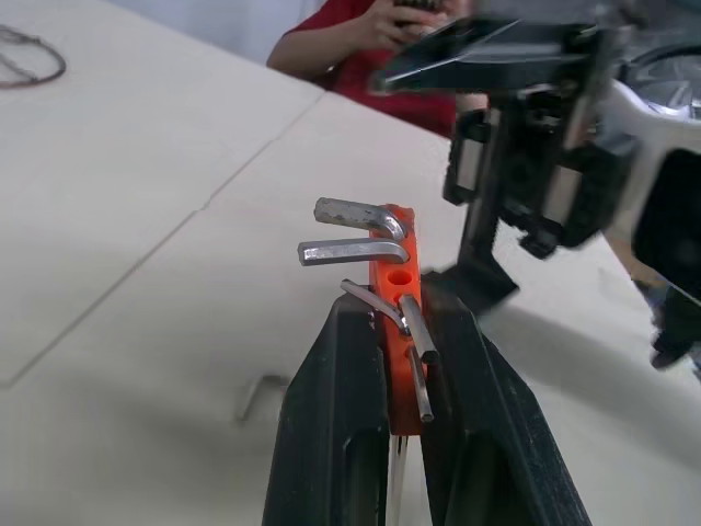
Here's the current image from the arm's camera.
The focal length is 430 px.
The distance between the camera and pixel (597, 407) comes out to 10.1 inches.
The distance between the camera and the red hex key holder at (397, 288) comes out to 3.2 inches.
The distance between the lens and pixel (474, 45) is 3.8 inches.
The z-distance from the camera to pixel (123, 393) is 6.7 inches.
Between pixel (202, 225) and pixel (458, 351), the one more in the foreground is pixel (458, 351).
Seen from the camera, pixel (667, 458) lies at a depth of 9.5 inches.
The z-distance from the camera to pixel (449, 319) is 3.0 inches.
